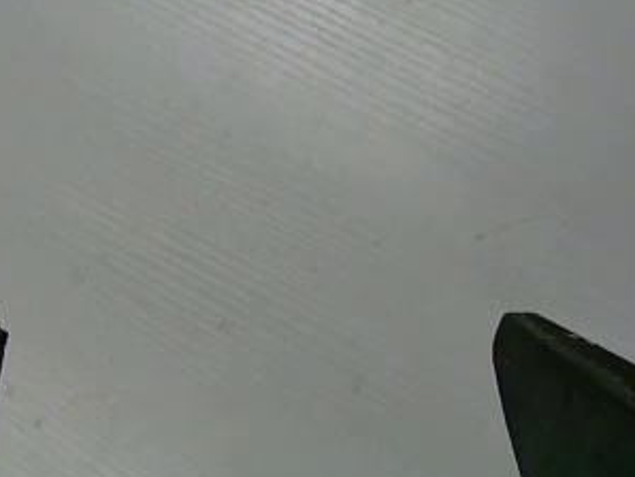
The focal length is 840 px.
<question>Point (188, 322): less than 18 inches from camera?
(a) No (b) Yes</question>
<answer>(b) Yes</answer>
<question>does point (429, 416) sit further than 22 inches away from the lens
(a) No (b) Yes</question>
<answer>(a) No</answer>
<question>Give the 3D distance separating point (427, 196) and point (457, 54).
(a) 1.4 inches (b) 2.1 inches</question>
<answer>(b) 2.1 inches</answer>
